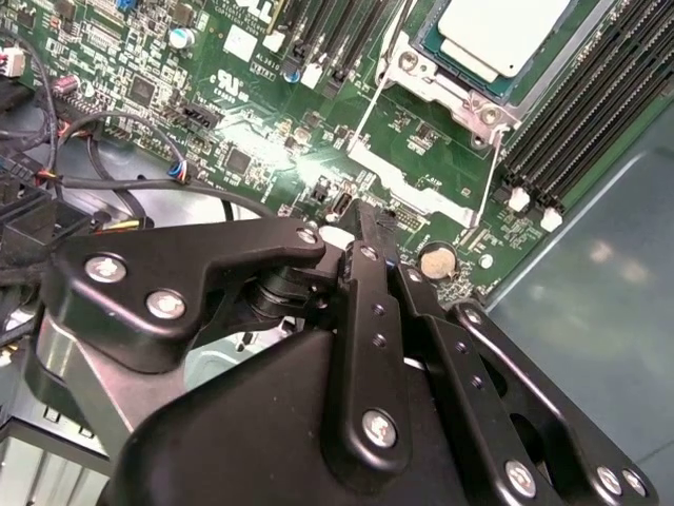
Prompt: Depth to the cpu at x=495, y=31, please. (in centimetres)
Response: 17.6cm

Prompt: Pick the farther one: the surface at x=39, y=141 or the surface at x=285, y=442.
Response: the surface at x=39, y=141

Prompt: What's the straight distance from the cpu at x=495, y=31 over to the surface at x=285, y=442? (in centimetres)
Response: 18.4cm

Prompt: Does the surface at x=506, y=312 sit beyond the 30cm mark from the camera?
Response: nope

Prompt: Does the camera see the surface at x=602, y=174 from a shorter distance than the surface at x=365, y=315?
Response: nope

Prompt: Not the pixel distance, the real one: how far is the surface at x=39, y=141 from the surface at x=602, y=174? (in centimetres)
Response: 28.8cm

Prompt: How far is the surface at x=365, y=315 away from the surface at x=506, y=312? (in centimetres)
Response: 16.6cm

